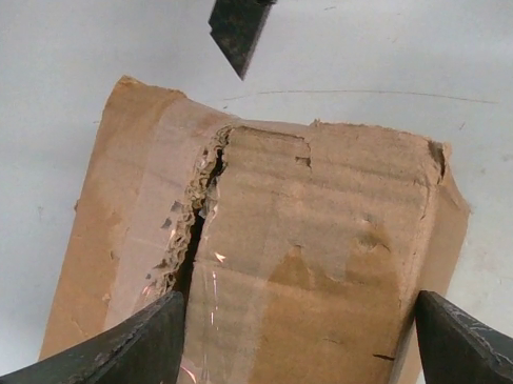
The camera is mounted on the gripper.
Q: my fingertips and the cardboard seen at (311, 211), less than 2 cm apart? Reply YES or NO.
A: NO
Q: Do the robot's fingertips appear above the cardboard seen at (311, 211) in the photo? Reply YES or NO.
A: NO
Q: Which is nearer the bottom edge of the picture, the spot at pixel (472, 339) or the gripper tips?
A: the spot at pixel (472, 339)
